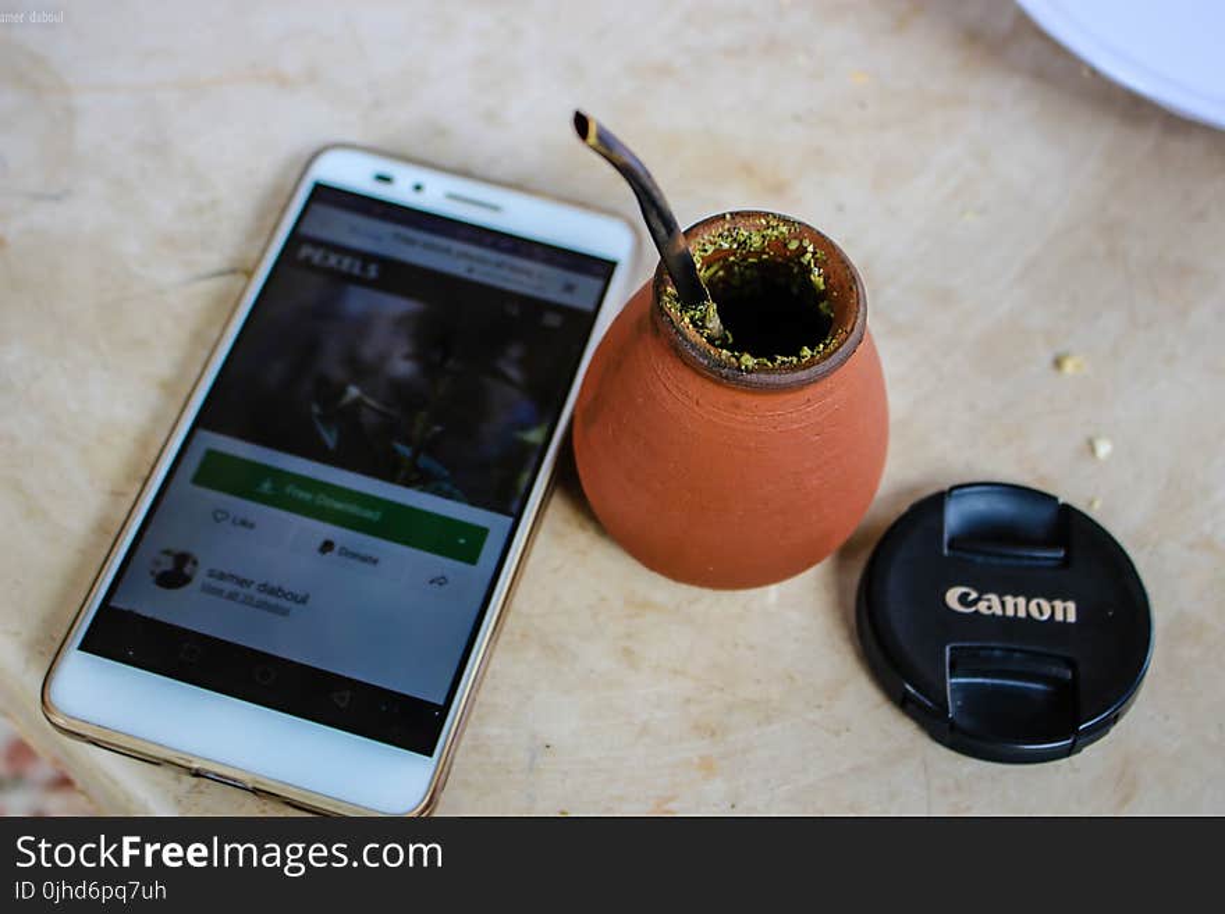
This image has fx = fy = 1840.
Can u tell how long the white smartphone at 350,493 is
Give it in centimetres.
14.6 centimetres

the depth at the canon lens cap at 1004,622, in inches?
15.4 inches

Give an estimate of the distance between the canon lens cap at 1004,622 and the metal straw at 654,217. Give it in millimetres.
125 millimetres

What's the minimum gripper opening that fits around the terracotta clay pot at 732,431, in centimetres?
7.0 centimetres

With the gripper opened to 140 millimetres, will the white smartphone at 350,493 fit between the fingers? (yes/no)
Yes

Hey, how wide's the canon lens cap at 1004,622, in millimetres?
63 millimetres

